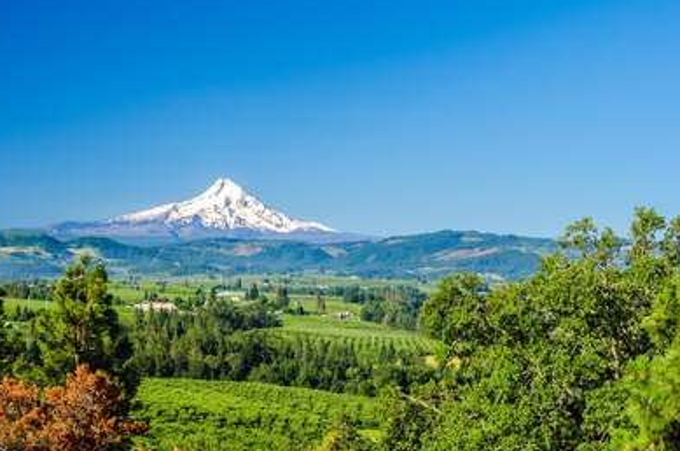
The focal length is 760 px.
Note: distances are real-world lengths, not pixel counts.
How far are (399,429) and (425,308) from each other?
4.53 metres

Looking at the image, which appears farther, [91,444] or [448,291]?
[448,291]

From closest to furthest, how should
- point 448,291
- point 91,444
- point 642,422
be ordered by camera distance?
point 642,422, point 91,444, point 448,291

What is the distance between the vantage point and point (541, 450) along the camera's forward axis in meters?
18.1

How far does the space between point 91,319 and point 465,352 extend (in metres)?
16.9

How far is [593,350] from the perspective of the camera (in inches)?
740

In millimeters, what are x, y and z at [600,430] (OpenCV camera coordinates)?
(6090, 4800, 17700)

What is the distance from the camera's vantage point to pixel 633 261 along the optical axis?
21130 mm

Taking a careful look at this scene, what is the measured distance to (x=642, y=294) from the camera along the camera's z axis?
1948 cm

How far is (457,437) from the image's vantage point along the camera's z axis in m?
19.5

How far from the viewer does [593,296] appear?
1947cm

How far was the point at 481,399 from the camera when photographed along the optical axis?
19.7 meters

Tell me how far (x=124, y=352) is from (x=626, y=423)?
23400 millimetres

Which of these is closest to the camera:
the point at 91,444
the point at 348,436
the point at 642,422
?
the point at 642,422

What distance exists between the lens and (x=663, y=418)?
1030 centimetres

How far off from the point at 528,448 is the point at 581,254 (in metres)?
7.32

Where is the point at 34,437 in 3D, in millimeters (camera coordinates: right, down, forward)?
(-5003, 3480, 12688)

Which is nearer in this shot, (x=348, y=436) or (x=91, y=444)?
(x=91, y=444)

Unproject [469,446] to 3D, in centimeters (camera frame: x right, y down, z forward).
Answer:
(318, 542, 1867)

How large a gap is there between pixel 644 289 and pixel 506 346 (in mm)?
3864

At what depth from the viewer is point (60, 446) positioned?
42.4ft

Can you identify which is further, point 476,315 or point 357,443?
point 357,443

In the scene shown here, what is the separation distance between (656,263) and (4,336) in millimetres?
28699
